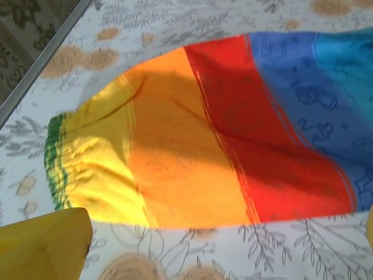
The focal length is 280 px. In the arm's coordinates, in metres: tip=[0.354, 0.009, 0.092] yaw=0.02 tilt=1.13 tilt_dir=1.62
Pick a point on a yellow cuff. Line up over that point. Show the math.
Yellow cuff: pixel (72, 161)
Going straight down, the gripper lands at: (236, 265)
Offset right in the picture ≈ -0.098 m
Offset up in the picture ≈ 0.054 m
Picture right, in the arm's axes = (cos(yaw), sin(yaw)) = (cos(0.02), sin(0.02)) = (1.000, 0.020)
Picture up, in the arm's axes = (-sin(yaw), cos(yaw)) = (-0.020, 1.000)
Move = offset right × picture right + offset up × picture up = -0.098 × (1.000, 0.020) + 0.054 × (-0.020, 1.000) = (-0.099, 0.052) m
New position = tip + move = (0.354, 0.009) + (-0.099, 0.052) = (0.255, 0.061) m
Length of the move = √((-0.099)² + 0.052²) = 0.112 m
Lined up before moving (within 0.02 m)? 0.112 ≥ 0.02, so no
